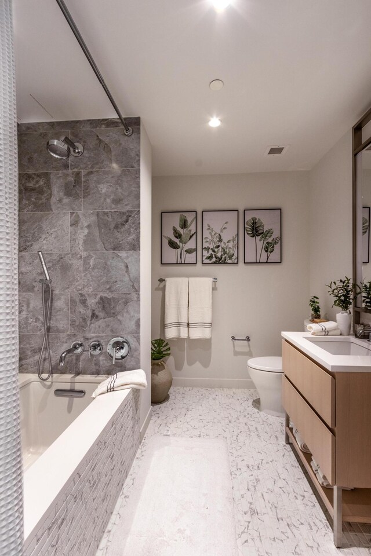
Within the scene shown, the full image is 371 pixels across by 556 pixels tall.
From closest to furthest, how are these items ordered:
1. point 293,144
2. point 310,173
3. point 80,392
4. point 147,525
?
point 147,525, point 80,392, point 293,144, point 310,173

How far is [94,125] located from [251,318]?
2.29 m

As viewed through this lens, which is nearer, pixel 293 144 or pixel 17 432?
pixel 17 432

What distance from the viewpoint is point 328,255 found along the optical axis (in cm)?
262

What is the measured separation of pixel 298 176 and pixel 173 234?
4.73ft

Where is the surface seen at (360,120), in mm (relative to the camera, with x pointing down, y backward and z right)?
(-1088, -2041, 1213)

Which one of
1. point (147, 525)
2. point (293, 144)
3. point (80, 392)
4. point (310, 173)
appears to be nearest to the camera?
point (147, 525)

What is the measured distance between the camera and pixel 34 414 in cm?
202

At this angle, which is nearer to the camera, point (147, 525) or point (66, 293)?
point (147, 525)

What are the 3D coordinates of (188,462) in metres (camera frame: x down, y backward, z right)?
(1.20, -1.91, 0.02)

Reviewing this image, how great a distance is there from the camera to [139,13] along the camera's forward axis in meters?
1.28

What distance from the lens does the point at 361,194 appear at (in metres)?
2.07

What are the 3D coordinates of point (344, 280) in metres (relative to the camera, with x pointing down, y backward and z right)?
(0.02, -2.31, 1.25)

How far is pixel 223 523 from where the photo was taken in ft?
4.73

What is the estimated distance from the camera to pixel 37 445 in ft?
6.41

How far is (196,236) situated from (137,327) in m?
1.42

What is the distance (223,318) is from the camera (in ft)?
10.5

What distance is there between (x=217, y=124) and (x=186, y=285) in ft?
5.04

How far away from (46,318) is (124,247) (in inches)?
30.0

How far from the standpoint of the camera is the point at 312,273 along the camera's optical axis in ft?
9.83

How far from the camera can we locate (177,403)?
277 cm

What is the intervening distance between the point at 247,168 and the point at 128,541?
3014mm

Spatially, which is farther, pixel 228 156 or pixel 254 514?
pixel 228 156
